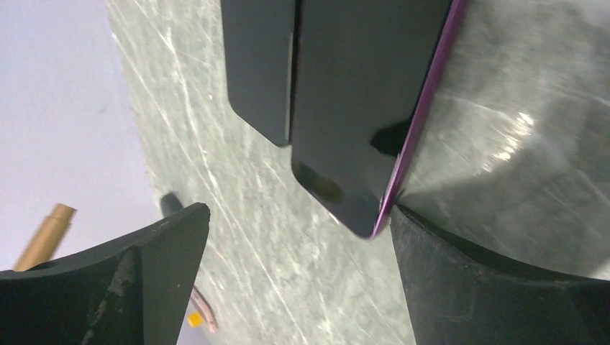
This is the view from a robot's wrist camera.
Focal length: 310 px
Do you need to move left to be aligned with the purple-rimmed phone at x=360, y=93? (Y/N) N
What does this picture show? A gripper with two black fingers reaches toward a dark, flat object with a purple edge, which lies next to another dark, flat object on a shiny, speckled grey surface.
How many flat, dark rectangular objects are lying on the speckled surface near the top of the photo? There are two flat, dark rectangular objects there.
